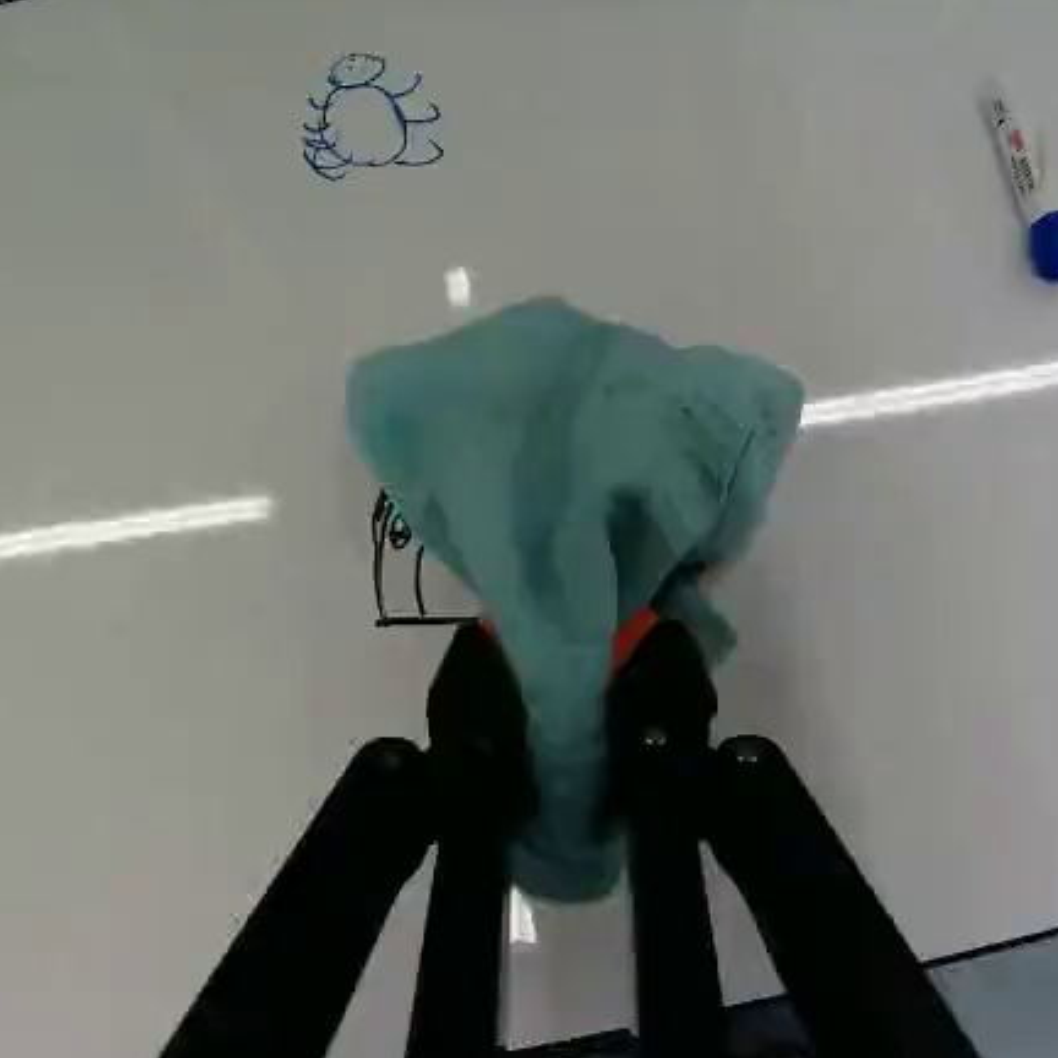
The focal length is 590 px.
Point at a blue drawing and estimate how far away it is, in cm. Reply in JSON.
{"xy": [363, 126], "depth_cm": 31.2}
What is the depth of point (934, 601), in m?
0.213
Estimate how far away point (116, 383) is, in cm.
26.4
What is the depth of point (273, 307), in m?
0.274
